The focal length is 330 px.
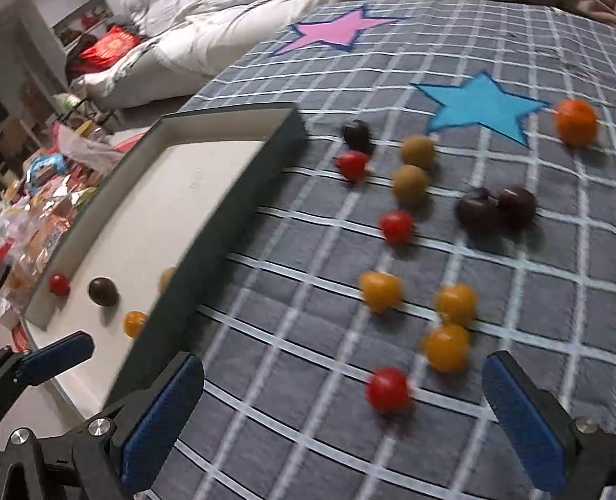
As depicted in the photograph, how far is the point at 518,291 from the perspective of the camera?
15.3 cm

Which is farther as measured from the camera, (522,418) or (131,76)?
(131,76)

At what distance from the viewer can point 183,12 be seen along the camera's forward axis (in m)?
1.703

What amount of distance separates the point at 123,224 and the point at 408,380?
1.010 feet

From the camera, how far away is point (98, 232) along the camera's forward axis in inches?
12.81

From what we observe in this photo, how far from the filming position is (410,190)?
19.7cm

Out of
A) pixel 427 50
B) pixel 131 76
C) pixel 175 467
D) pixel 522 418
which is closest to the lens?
pixel 522 418

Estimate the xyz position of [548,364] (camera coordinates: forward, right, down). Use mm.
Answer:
(126, 117, 56)

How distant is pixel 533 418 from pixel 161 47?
1.983 metres

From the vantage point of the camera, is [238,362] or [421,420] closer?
[421,420]

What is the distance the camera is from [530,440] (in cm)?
6.2

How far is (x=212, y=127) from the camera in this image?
0.336 meters

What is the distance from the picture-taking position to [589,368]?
11.4cm

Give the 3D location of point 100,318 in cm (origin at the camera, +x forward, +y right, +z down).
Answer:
(24.6, -18.3, 5.7)

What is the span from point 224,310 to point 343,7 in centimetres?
62.2

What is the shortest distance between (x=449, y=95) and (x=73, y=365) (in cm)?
36.5

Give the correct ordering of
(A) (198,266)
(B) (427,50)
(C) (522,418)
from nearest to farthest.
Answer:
(C) (522,418)
(A) (198,266)
(B) (427,50)

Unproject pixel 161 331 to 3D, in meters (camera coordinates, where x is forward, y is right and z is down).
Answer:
(0.191, -0.093, 0.050)

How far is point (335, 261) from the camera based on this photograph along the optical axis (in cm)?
20.3

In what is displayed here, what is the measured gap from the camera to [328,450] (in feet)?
0.467

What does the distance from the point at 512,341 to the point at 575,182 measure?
0.425ft

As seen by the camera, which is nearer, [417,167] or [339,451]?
[339,451]

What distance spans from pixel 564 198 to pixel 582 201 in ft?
0.044
